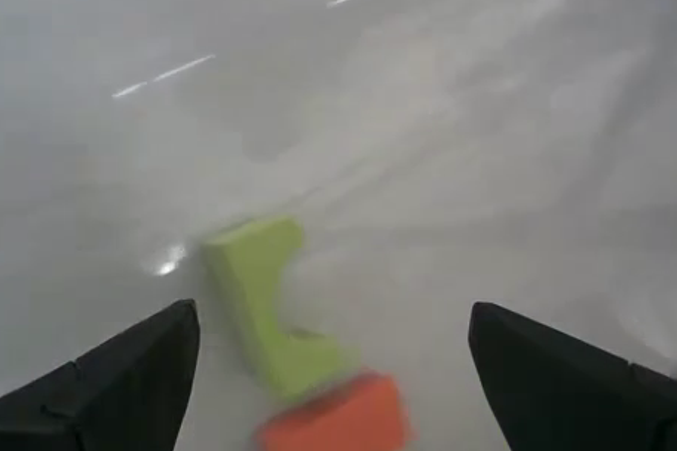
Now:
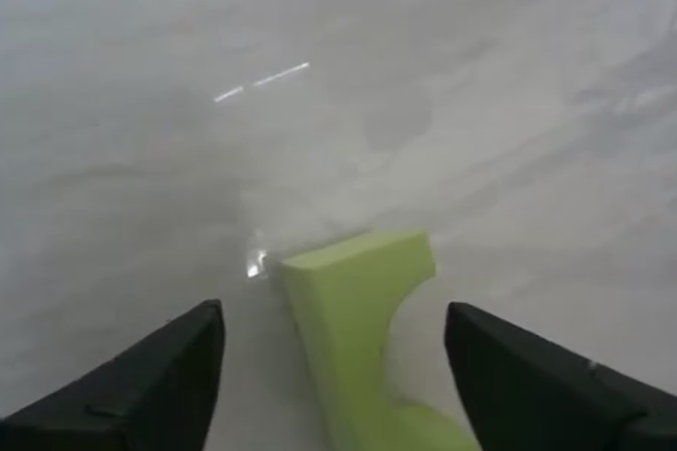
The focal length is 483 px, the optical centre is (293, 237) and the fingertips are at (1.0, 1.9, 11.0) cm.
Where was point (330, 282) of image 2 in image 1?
[238, 254]
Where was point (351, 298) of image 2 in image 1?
[251, 261]
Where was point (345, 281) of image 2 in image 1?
[248, 252]
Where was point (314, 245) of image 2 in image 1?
[222, 230]
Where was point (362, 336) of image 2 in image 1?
[266, 290]
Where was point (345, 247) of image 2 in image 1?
[244, 229]
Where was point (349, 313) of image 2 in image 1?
[255, 275]
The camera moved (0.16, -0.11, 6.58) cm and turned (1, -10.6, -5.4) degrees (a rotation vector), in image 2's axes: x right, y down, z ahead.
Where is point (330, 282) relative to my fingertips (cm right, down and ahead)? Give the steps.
Match in image 1: (238, 254)
Lens distortion: small
With the camera's turn undone = (238, 254) rotated by (-1, 10.6, 5.4) degrees = (326, 261)
Parallax in y = 261 - 282 = -21 px
Pixels from centre = 261 - 237 = 24 px
Depth = (focal length * move down - pixels from centre * move ahead) / parallax = (483 * (-0.11) - 24 * 6.58) / (-21) = (-53.13 - 157.92) / (-21) = -211.05 / (-21) = 10.1 cm
Right of the camera = (x - centre x) * depth / focal length = (330 - 293) * 10.1 / 483 = 0.8 cm
Down from the camera = (y - centre y) * depth / focal length = (282 - 237) * 10.1 / 483 = 0.9 cm
Offset = (right, down, depth) - fingertips = (0.8, 0.9, 10.1) - (1.0, 1.9, 11.0) = (-0.2, -1.0, -0.9) cm
Would closing now pinch that exact spot? maybe
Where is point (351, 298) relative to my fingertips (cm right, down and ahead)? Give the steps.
Match in image 1: (251, 261)
Lens distortion: small
With the camera's turn undone = (251, 261) rotated by (-1, 10.6, 5.4) degrees = (338, 270)
Parallax in y = 270 - 298 = -28 px
Pixels from centre = 270 - 237 = 33 px
Depth = (focal length * move down - pixels from centre * move ahead) / parallax = (483 * (-0.11) - 33 * 6.58) / (-28) = (-53.13 - 217.14) / (-28) = -270.27 / (-28) = 9.7 cm
Right of the camera = (x - centre x) * depth / focal length = (351 - 293) * 9.7 / 483 = 1.2 cm
Down from the camera = (y - centre y) * depth / focal length = (298 - 237) * 9.7 / 483 = 1.2 cm
Offset = (right, down, depth) - fingertips = (1.2, 1.2, 9.7) - (1.0, 1.9, 11.0) = (0.2, -0.7, -1.3) cm
Would closing now pinch that exact spot? maybe
